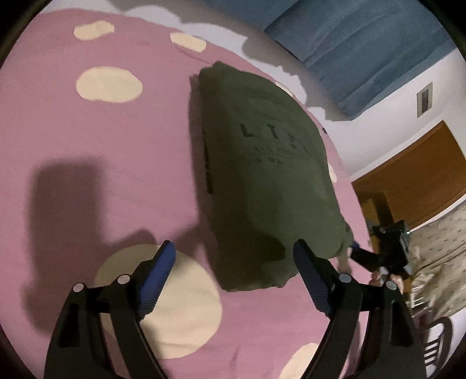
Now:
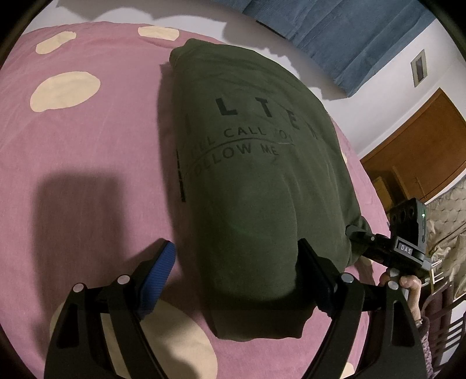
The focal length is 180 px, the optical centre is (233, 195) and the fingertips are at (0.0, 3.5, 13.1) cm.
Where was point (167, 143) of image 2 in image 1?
[197, 148]
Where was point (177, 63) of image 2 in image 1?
[207, 83]
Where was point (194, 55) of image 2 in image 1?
[221, 81]
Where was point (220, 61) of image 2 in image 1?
[242, 89]
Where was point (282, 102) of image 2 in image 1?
[286, 128]
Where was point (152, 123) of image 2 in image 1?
[185, 130]
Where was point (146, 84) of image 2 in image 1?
[180, 95]
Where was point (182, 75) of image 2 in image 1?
[211, 97]
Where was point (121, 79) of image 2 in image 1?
[160, 85]
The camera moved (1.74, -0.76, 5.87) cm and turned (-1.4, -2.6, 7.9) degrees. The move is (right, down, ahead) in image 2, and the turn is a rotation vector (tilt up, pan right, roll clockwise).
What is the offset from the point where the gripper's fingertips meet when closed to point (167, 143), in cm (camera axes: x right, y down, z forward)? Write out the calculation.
Match in image 1: (197, 148)
Lens distortion: too large to triangulate
Depth ~ 14.7 cm
Right of the camera ~ -5.9 cm
Down from the camera ~ -4.6 cm
From the fingertips = (right, down, depth) - fingertips = (-5.9, -4.6, 14.7) - (0.0, 3.5, 13.1) = (-5.9, -8.1, 1.6) cm
Between the fingers? no
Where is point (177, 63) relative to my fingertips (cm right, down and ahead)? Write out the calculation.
Match in image 1: (207, 83)
Lens distortion: too large to triangulate
Depth ~ 15.9 cm
Right of the camera ~ -6.4 cm
Down from the camera ~ -15.2 cm
From the fingertips = (right, down, depth) - fingertips = (-6.4, -15.2, 15.9) - (0.0, 3.5, 13.1) = (-6.4, -18.7, 2.8) cm
Between the fingers? no
